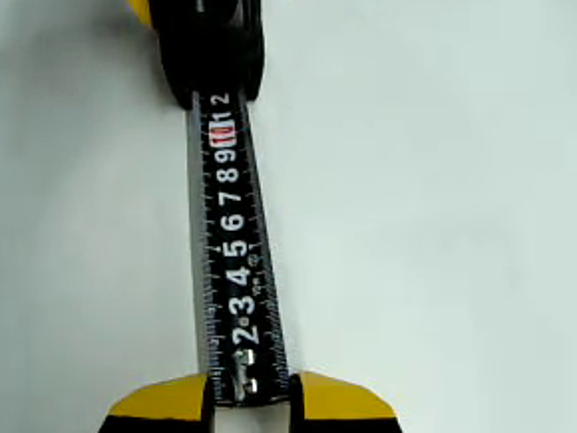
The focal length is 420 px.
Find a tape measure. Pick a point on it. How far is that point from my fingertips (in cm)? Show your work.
Where the fingertips would meet: pixel (266, 359), depth: about 12.5 cm
Tape measure: pixel (245, 362), depth: about 11.7 cm
Forward = object depth - fingertip depth = 11.7 - 12.5 = -0.8 cm
Right of the fingertips: about -0.6 cm
Down from the fingertips: about -0.3 cm
Total distance = sqrt(forward^2 + right^2 + down^2) = sqrt((-0.8)^2 + (-0.6)^2 + (-0.3)^2) = 1.0 cm
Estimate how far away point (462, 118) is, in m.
0.182
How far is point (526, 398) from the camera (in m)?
0.112
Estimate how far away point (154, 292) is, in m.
0.143
